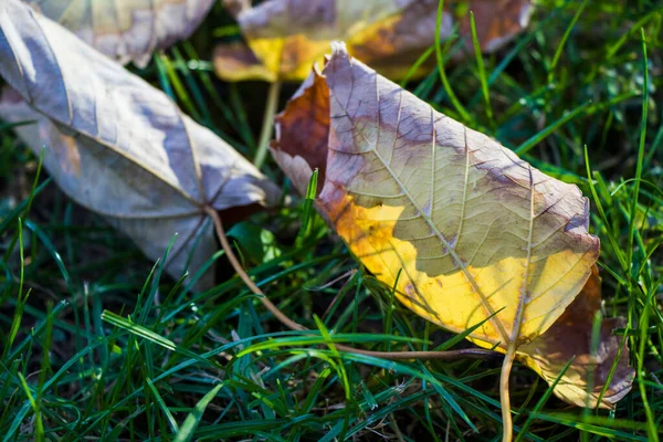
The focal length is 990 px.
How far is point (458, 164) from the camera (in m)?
0.25
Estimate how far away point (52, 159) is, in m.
0.30
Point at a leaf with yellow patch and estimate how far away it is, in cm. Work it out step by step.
Pixel: (441, 212)
Endpoints: (298, 93), (617, 395)
Apparent span = sqrt((617 - 298)^2 + (395 - 93)^2) = 439 px
Real span: about 11.0 cm
Distance from the camera = focal length * real span / apparent span = 990 * 11.0 / 439 = 24.8 cm
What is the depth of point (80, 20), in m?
0.32
